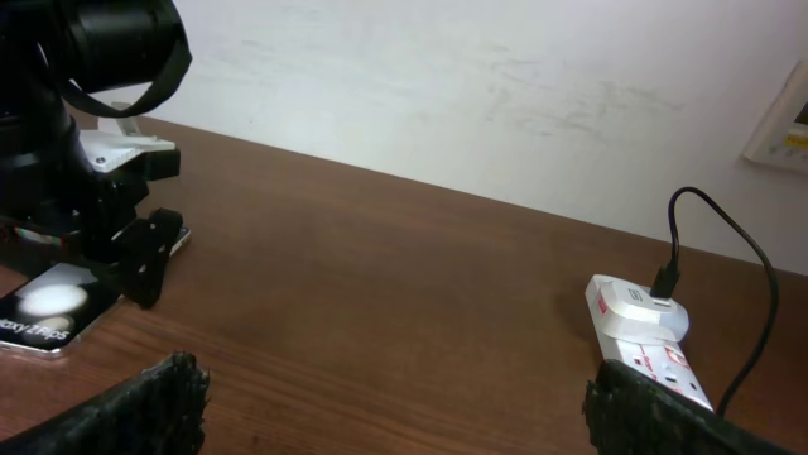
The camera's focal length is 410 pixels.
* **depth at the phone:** 294 mm
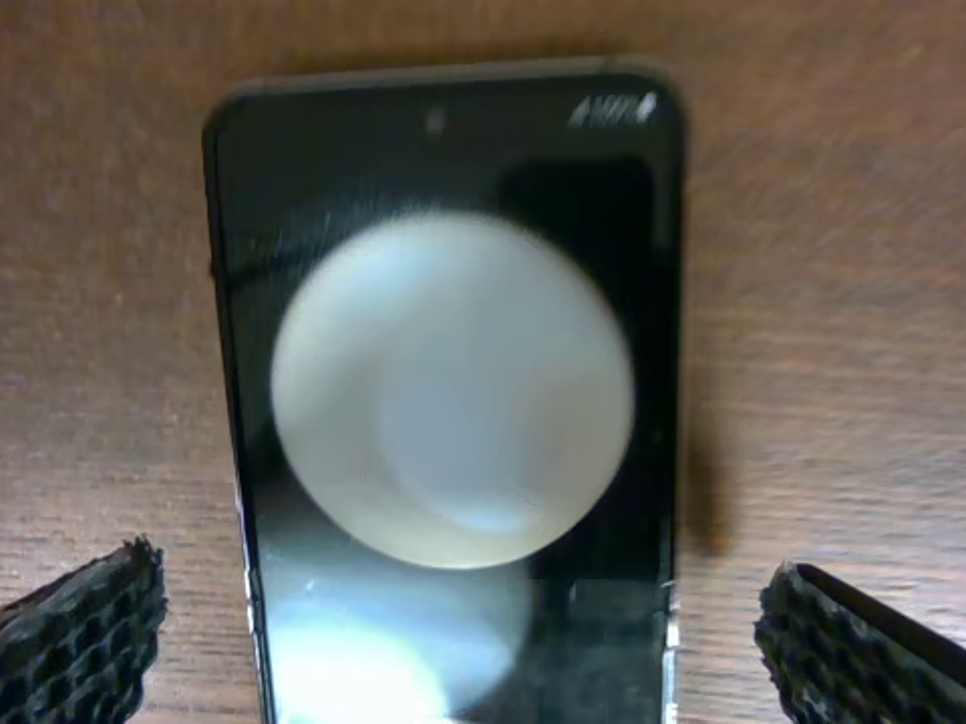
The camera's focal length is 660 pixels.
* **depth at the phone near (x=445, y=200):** 97 mm
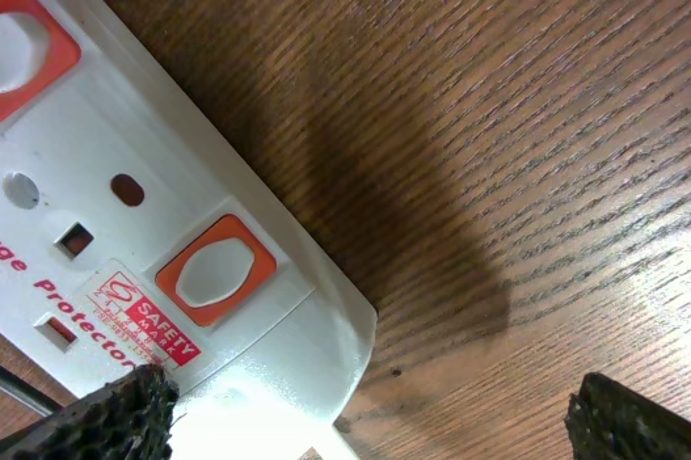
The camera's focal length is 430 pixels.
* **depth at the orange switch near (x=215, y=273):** 93 mm
